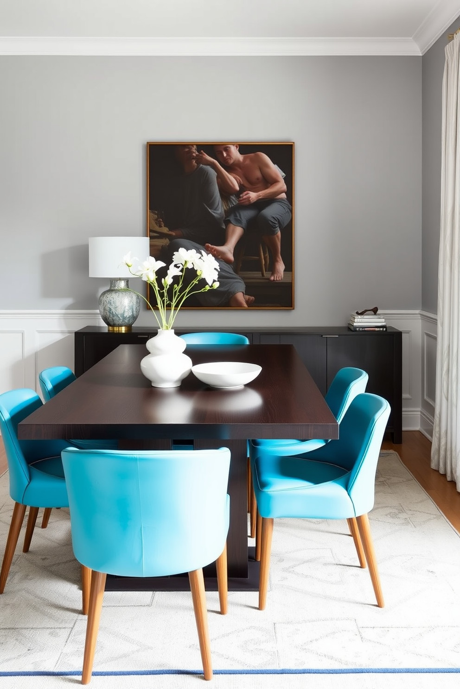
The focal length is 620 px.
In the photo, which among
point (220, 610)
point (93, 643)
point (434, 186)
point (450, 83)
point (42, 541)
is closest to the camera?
point (93, 643)

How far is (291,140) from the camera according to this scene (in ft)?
15.9

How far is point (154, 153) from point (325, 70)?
1.47m

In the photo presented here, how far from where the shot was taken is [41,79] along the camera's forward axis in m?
4.80

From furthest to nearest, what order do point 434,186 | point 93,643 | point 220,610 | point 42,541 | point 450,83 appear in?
1. point 434,186
2. point 450,83
3. point 42,541
4. point 220,610
5. point 93,643

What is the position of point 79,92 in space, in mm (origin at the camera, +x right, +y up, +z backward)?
(-1165, 1951, -4820)

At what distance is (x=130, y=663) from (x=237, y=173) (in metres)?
3.70

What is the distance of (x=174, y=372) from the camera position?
2.47m

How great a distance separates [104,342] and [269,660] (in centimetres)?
295

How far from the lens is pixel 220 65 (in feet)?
15.7

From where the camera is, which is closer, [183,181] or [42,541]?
[42,541]

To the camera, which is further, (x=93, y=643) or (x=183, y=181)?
(x=183, y=181)

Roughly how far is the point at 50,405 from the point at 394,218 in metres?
3.53

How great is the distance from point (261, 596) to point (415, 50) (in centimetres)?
422

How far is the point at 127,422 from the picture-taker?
6.37 feet

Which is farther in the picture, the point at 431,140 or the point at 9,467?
the point at 431,140

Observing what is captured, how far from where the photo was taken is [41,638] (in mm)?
2145

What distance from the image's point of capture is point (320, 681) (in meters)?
1.91

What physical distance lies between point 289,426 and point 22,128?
12.9ft

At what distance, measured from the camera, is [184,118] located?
4828 mm

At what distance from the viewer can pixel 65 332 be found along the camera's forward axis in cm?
500

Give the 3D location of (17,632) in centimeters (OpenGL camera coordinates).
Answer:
(-75, -101, -219)

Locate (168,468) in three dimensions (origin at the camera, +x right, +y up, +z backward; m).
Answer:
(-0.17, -0.34, -1.70)
